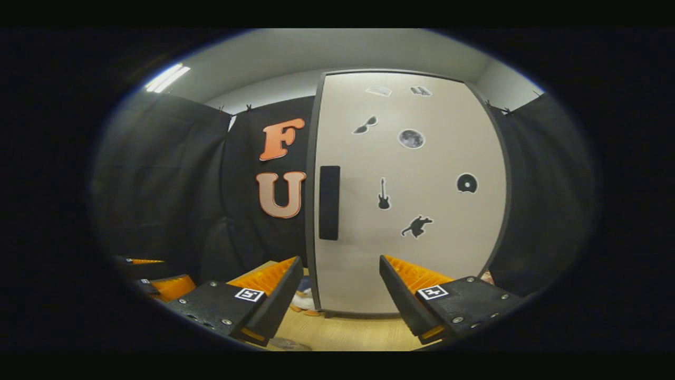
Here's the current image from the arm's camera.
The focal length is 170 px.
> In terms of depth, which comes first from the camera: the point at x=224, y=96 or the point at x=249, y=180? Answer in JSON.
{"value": "point at x=249, y=180"}
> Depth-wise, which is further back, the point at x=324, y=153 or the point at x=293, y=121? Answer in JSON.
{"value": "point at x=293, y=121"}
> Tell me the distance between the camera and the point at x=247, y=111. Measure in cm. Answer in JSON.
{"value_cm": 106.4}
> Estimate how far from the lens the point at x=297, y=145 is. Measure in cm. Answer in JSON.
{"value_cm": 97.6}
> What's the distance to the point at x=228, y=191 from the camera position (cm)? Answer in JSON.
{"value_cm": 97.8}
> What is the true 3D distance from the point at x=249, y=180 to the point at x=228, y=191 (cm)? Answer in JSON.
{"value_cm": 17.4}
